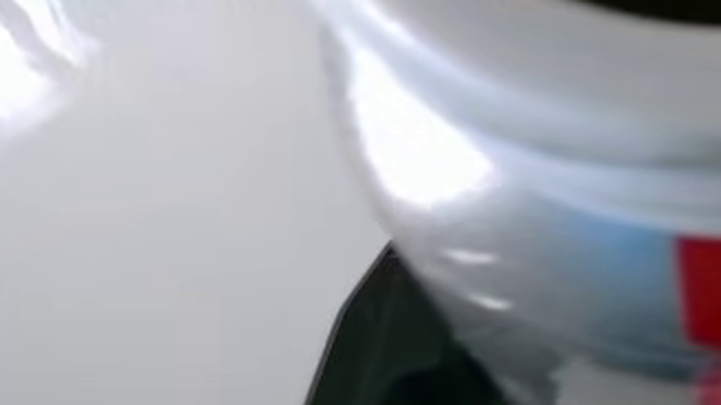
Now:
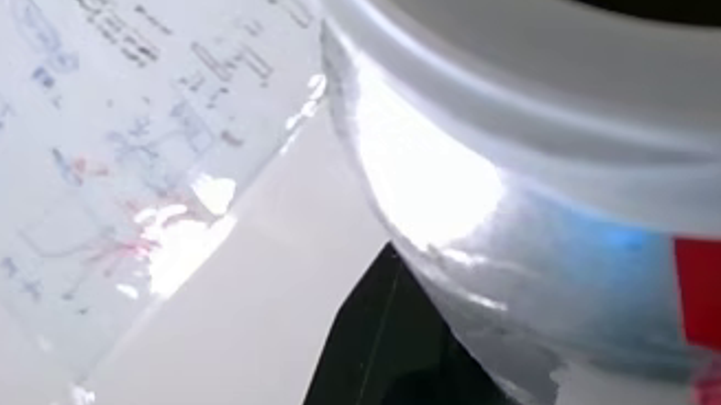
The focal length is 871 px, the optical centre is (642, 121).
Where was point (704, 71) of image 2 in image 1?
moved
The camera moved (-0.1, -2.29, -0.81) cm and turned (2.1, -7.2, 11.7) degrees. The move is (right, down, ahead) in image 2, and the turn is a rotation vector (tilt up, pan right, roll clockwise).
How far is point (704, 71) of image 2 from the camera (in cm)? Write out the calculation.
Same point in image 1: it moved, so can't triangulate
Estimated depth ~ 4.8 cm
